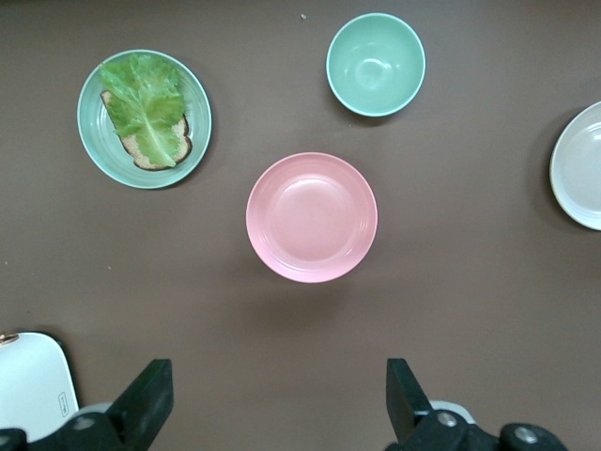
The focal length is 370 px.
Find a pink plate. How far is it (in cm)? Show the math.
Pixel: (312, 211)
Edge pixels: (246, 217), (377, 217)
Span in pixels = 377 - 246 = 131 px
True span ≈ 19.6 cm
Depth = focal length * true span / span in pixels = 370 * 19.6 / 131 = 55.4 cm
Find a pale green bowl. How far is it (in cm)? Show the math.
Pixel: (377, 56)
Edge pixels: (326, 64), (424, 64)
Span in pixels = 424 - 326 = 98 px
True span ≈ 13.6 cm
Depth = focal length * true span / span in pixels = 370 * 13.6 / 98 = 51.3 cm
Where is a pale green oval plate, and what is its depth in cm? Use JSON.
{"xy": [103, 146], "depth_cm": 55.1}
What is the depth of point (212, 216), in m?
0.576
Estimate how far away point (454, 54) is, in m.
0.536
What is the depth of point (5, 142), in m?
0.566
